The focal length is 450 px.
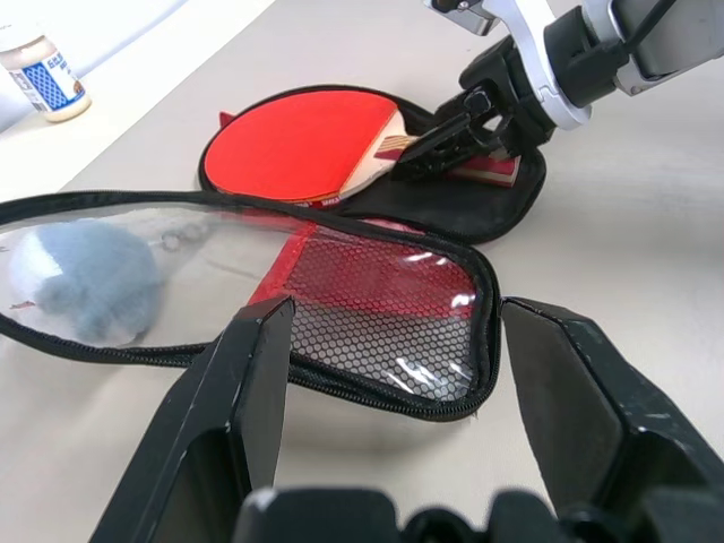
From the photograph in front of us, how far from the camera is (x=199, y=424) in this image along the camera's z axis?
61 millimetres

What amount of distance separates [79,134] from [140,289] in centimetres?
37.6

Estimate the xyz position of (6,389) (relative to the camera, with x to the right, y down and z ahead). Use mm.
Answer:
(-215, 69, 265)

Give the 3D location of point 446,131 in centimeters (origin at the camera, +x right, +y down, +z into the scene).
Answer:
(5.2, -8.9, 27.5)

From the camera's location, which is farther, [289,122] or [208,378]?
[289,122]

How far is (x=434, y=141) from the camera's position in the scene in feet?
0.93

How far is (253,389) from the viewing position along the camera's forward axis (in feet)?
0.22

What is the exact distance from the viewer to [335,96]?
15.20 inches

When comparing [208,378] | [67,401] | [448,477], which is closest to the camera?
[208,378]

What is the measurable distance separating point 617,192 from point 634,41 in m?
0.10

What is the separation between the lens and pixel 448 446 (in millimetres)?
193

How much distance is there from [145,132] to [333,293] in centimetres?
36.5

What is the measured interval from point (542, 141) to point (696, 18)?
0.281ft

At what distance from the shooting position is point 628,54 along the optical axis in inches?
8.08

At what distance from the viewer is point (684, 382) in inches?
7.58

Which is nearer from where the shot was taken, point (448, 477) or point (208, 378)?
point (208, 378)

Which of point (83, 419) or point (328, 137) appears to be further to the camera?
point (328, 137)

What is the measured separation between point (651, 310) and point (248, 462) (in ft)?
0.73

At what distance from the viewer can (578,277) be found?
0.786 ft

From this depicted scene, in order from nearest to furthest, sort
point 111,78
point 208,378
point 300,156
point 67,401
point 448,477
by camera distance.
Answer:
point 208,378 → point 448,477 → point 67,401 → point 300,156 → point 111,78

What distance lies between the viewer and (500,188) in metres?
0.29

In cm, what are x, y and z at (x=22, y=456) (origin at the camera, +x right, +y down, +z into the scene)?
(-18.1, 9.6, 23.3)

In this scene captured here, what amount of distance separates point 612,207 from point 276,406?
257 millimetres
